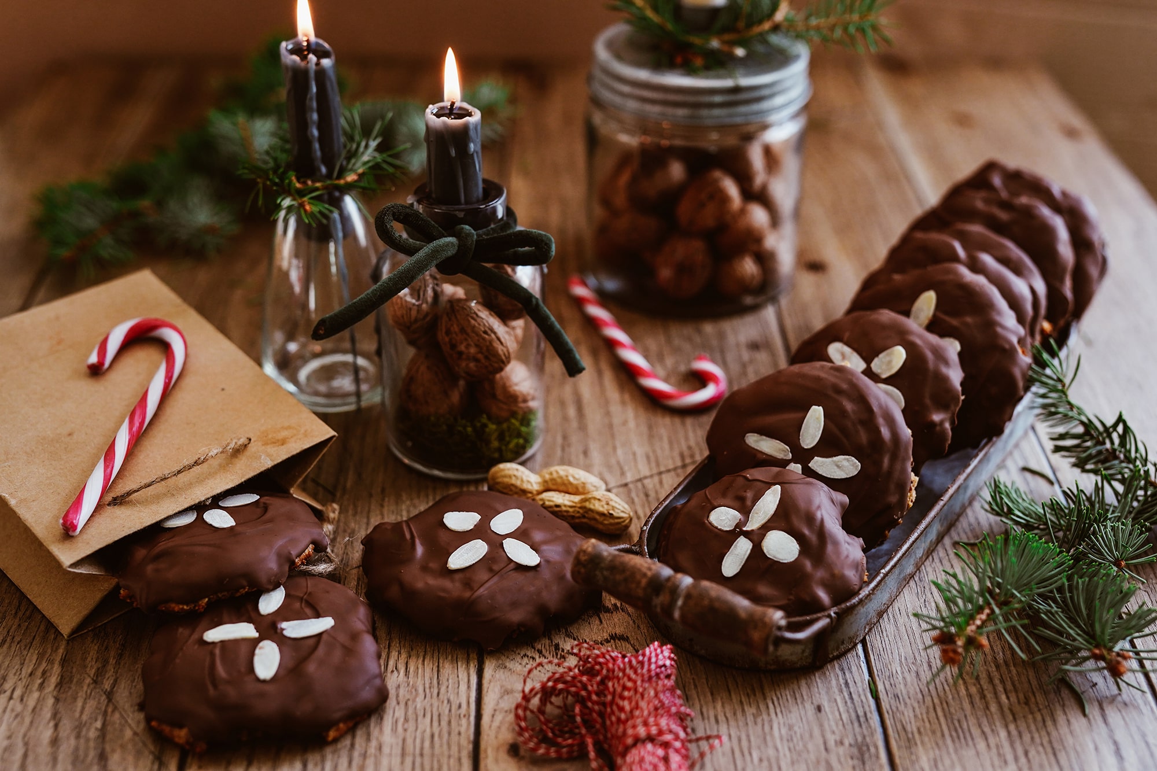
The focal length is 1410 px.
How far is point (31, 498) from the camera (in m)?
0.523
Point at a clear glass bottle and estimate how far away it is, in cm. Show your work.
Position in the image: (460, 362)
Edges: (456, 207), (463, 478)
Span in pixels = sqrt((463 - 456)^2 + (478 - 207)^2) = 271 px
Actual span ≈ 11.4 cm
Depth = focal length * actual span / span in pixels = 1410 * 11.4 / 271 = 59.3 cm
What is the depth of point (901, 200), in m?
0.842
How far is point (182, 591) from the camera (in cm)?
49.8
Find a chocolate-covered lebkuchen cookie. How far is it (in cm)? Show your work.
Position in the image: (266, 668)
Edges: (146, 691), (375, 645)
Span in pixels = sqrt((375 - 146)^2 + (691 - 645)^2) = 234 px
Actual span ≈ 8.1 cm
Depth = focal length * actual span / span in pixels = 1410 * 8.1 / 234 = 48.8 cm
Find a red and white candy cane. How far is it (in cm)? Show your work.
Position in the image: (134, 416)
Edges: (74, 534), (159, 318)
Span in pixels = sqrt((159 - 74)^2 + (534 - 318)^2) = 232 px
Actual span ≈ 9.2 cm
Depth = focal length * actual span / span in pixels = 1410 * 9.2 / 232 = 55.9 cm
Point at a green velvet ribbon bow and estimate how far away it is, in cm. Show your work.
Position in the image: (456, 262)
Edges: (317, 322), (544, 264)
Span in pixels = sqrt((544 - 317)^2 + (322 - 264)^2) = 234 px
Actual span ≈ 9.2 cm
Depth = focal length * actual span / span in pixels = 1410 * 9.2 / 234 = 55.4 cm
